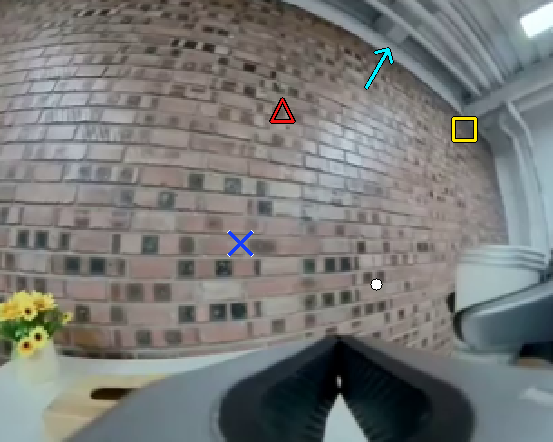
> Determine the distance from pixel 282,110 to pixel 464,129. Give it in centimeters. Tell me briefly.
Best guess: 181.7 centimeters.
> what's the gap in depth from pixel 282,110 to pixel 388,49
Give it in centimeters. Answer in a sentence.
It's 37.2 centimeters deeper.
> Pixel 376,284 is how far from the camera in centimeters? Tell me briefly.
Roughly 69.8 centimeters.
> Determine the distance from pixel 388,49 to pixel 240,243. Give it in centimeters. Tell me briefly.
Close to 158.6 centimeters.
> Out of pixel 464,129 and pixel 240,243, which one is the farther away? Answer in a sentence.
The more distant is pixel 464,129.
